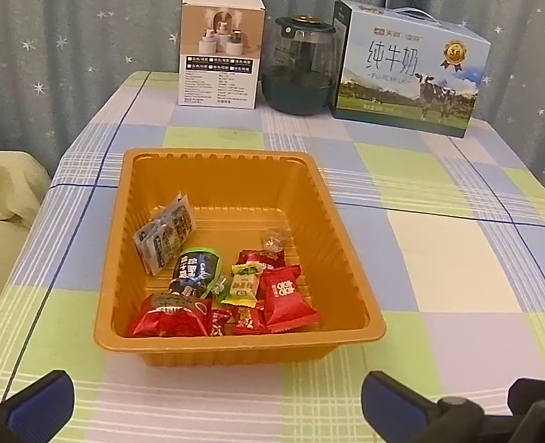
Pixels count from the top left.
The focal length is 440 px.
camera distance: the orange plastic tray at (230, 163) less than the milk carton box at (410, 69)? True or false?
True.
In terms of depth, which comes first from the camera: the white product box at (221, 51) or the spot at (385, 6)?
The white product box at (221, 51).
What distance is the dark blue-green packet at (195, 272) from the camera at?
39.7 cm.
